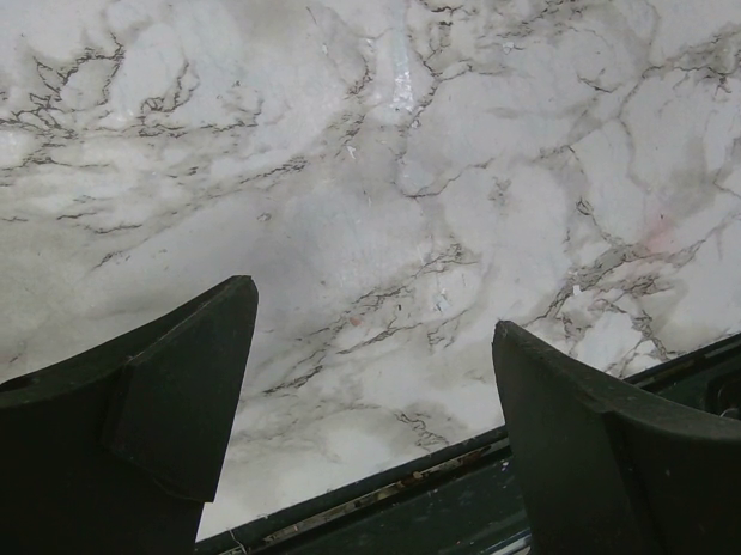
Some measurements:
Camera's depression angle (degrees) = 67
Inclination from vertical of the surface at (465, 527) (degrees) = 89
